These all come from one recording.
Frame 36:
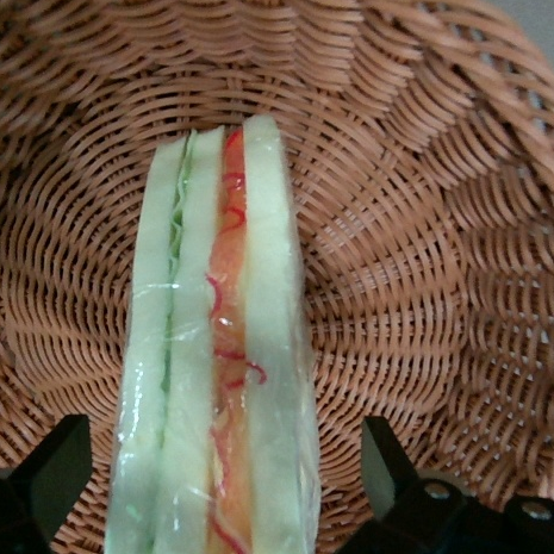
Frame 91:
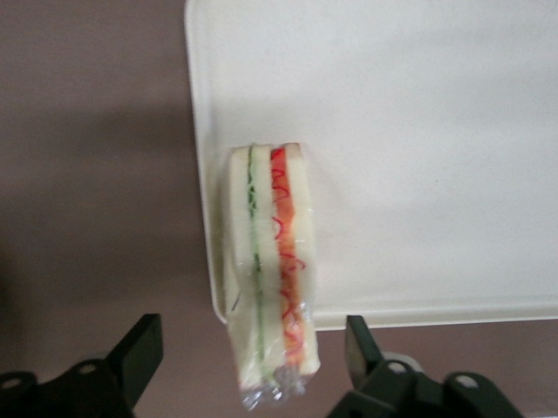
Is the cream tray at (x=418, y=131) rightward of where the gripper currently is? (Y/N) Y
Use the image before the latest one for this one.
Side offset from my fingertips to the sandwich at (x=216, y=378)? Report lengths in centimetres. 0.1cm to the left
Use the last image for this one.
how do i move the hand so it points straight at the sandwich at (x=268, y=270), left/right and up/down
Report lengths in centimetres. 0.5cm to the right, then 1.2cm up
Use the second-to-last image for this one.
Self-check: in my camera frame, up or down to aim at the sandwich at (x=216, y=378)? up
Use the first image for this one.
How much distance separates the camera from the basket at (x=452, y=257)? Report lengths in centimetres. 18.6cm
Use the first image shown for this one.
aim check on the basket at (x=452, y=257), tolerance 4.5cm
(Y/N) N
